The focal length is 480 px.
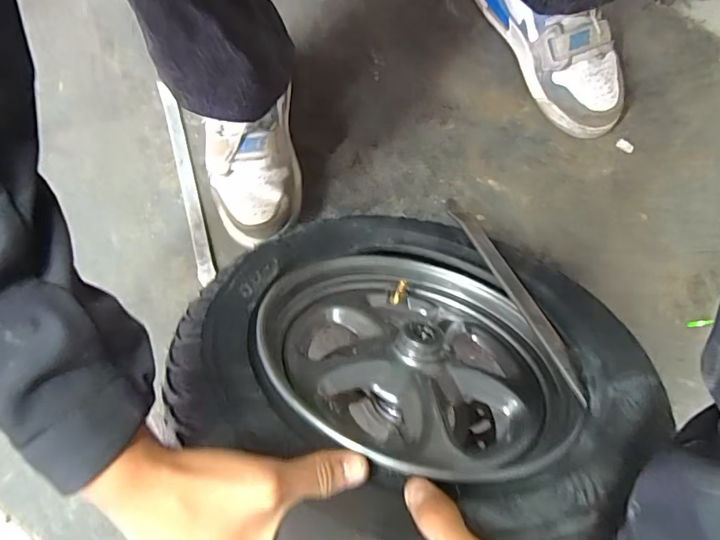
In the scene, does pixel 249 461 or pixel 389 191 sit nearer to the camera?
pixel 249 461

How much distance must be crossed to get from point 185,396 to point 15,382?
0.121 m

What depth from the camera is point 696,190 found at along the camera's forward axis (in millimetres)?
600

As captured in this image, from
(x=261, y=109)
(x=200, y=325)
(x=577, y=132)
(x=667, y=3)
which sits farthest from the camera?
(x=667, y=3)

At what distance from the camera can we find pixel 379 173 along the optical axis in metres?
0.607

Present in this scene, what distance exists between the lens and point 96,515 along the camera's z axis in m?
0.530

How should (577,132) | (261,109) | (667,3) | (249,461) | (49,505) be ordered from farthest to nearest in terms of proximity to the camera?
(667,3)
(577,132)
(49,505)
(261,109)
(249,461)

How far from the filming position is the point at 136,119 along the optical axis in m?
0.631

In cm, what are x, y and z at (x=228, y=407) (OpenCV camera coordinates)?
(-8.5, 8.9, 30.9)

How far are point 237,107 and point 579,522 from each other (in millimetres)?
396

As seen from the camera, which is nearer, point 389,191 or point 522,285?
point 522,285

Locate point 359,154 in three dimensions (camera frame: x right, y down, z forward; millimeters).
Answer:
(-1, -149, 613)

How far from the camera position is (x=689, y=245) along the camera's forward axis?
58.3 centimetres

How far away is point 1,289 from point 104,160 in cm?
45.1

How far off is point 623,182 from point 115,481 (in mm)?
623

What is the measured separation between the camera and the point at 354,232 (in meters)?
0.497

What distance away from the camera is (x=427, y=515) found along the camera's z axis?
25.1 centimetres

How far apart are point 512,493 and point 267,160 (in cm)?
40.0

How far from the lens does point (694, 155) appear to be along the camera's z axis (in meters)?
0.611

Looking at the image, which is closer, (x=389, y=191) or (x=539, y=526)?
(x=539, y=526)

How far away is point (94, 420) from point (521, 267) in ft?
1.236

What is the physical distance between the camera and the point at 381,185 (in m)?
0.604

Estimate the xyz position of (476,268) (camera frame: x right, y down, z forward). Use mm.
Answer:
(112, -1, 456)
